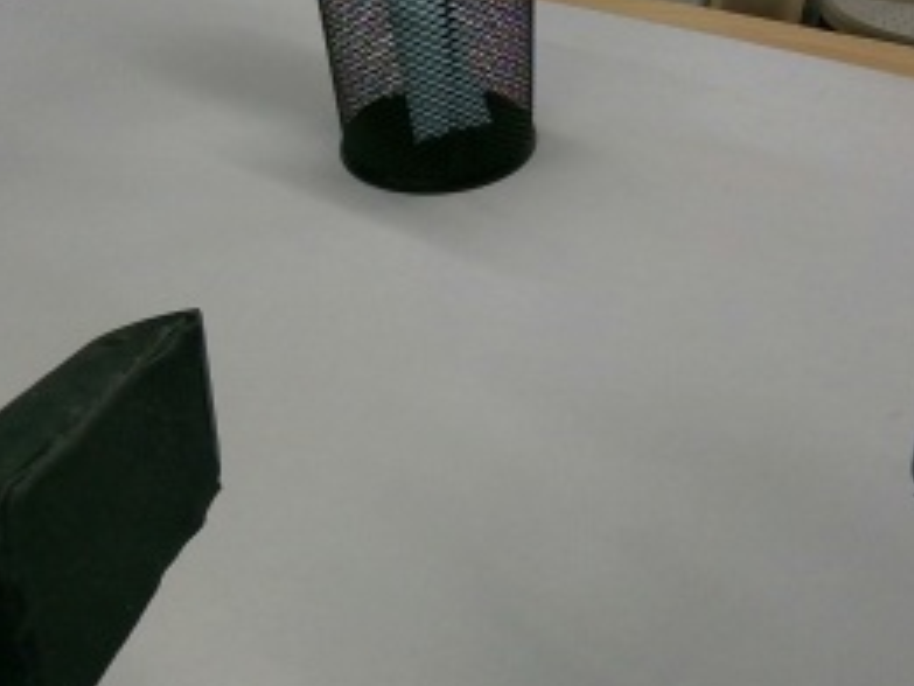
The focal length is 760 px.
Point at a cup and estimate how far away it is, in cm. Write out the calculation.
Position in the image: (432, 29)
Edge pixels: (323, 31), (534, 31)
Apparent span = 534 − 323 = 211 px
Real span ≈ 7.6 cm
Distance = focal length × real span / apparent span = 760 × 7.6 / 211 = 27.4 cm
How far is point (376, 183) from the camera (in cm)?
30.0
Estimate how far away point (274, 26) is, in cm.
44.8
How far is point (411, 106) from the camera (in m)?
0.276
